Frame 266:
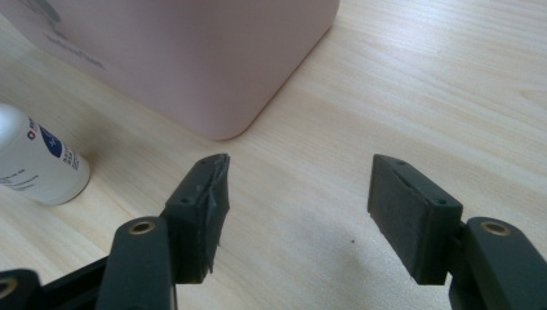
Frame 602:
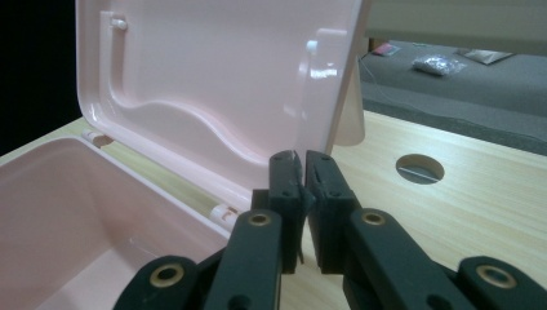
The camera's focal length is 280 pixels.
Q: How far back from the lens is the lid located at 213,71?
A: Its depth is about 19.1 cm.
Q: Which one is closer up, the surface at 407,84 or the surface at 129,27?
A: The surface at 129,27.
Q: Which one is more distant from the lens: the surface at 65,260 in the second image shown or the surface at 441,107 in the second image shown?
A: The surface at 441,107 in the second image shown is further away.
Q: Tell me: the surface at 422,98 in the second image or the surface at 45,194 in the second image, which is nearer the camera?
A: The surface at 45,194 in the second image is nearer.
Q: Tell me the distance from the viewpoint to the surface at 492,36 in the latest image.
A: The depth is 117.5 cm.
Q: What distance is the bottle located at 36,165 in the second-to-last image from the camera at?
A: That's 12.9 cm.
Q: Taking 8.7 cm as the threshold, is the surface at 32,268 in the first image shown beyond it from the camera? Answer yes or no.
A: Yes
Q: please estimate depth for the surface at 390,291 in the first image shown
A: Roughly 12.1 cm.
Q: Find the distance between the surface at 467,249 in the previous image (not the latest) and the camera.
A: Roughly 6.3 cm.
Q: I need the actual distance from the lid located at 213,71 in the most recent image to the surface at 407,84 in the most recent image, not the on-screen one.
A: Somewhere around 177.2 cm.
